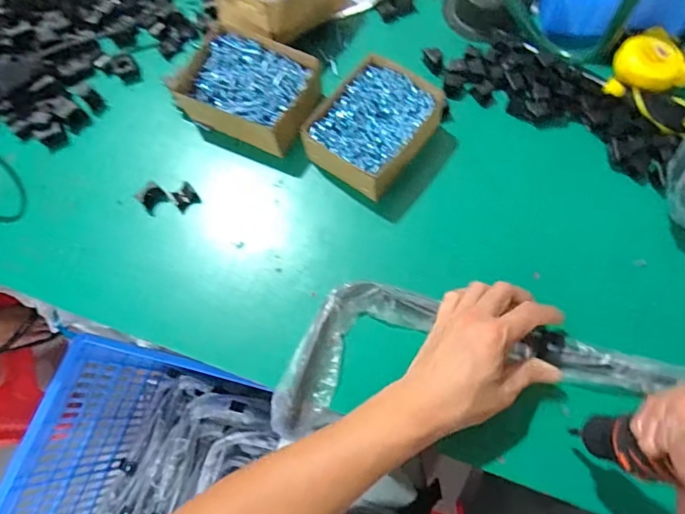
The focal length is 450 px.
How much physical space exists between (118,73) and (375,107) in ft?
1.045

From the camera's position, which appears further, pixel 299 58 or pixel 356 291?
pixel 299 58

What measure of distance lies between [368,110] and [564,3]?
26.5 cm

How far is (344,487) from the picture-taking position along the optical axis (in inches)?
13.30

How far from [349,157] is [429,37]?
0.695ft

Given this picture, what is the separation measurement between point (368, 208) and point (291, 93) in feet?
0.496

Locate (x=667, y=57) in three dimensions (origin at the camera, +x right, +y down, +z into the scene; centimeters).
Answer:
(35.8, -22.0, 47.1)

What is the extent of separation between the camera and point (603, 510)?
0.370 m

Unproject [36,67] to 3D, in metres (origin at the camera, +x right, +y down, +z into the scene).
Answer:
(-0.352, -0.220, 0.539)

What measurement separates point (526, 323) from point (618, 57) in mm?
348

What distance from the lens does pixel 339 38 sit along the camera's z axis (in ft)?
1.821

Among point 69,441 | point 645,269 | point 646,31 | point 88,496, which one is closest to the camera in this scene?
point 645,269

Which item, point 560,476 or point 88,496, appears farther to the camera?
point 88,496

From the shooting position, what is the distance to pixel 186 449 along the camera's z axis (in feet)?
2.849

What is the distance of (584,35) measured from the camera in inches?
19.99

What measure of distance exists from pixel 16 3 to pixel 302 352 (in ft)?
1.770

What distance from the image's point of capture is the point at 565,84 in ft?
1.595

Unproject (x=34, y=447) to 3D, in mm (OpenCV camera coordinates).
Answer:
(-527, 327, 799)

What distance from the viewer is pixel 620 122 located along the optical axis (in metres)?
0.471

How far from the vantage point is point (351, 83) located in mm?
481

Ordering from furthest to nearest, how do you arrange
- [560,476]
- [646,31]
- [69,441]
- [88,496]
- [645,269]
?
[88,496] → [69,441] → [646,31] → [645,269] → [560,476]

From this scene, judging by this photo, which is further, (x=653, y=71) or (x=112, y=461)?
(x=112, y=461)

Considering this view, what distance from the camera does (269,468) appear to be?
343 millimetres
